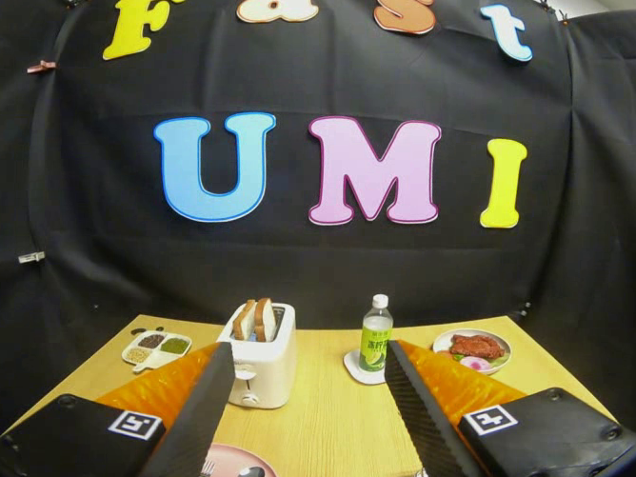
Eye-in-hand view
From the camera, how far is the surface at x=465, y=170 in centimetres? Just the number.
78.9

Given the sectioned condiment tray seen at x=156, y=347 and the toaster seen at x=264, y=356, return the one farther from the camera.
sectioned condiment tray

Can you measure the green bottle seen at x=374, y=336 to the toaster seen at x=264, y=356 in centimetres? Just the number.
23.4

